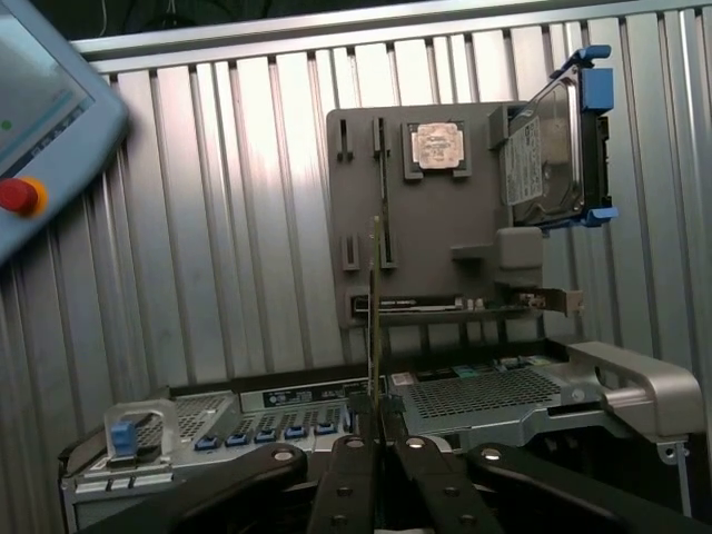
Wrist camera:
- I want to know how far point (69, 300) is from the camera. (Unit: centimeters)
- About 43.9 centimetres.
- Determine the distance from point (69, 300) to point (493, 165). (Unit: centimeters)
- About 44.6 centimetres.
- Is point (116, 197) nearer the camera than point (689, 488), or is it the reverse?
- Point (689, 488).
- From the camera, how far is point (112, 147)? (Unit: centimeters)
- About 40.8 centimetres.
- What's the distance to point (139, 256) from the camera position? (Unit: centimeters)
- About 43.9 centimetres.
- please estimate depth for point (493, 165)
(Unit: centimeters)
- About 43.1 centimetres.
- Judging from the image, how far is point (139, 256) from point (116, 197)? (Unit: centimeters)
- About 6.4 centimetres.
